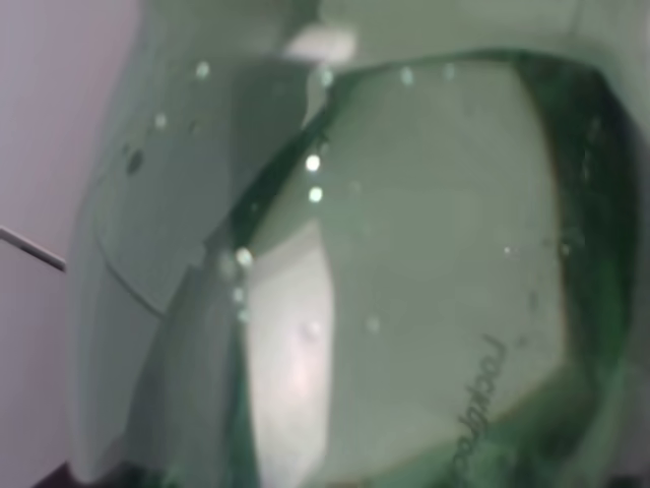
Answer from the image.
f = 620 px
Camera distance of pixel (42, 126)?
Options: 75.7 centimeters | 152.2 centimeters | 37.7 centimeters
37.7 centimeters
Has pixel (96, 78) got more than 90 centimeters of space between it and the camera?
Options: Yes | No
No
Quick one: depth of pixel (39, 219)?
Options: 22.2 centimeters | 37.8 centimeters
37.8 centimeters
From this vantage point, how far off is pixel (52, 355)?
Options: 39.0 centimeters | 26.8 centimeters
39.0 centimeters
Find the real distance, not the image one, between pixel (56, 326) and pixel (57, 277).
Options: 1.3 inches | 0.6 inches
1.3 inches
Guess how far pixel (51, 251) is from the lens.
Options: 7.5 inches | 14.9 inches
14.9 inches
